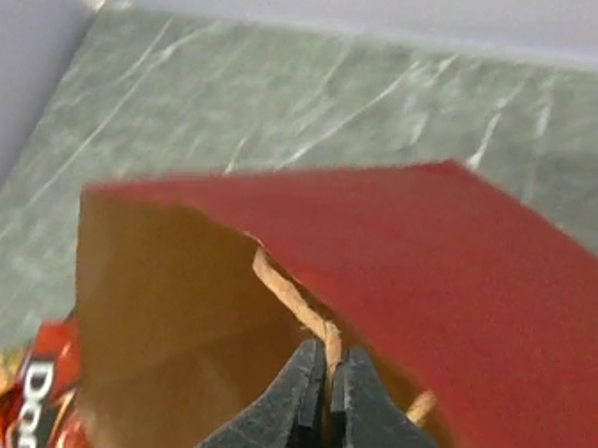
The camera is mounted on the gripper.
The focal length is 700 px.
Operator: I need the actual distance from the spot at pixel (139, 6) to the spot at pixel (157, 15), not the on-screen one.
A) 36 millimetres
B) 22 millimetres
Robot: A
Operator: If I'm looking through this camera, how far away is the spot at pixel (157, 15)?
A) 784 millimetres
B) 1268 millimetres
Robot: A
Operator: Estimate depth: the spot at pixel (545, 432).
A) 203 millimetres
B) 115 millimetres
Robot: A
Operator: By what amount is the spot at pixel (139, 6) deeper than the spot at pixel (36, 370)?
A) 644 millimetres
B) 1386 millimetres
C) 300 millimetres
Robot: C
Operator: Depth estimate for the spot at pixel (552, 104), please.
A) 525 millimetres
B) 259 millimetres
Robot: A
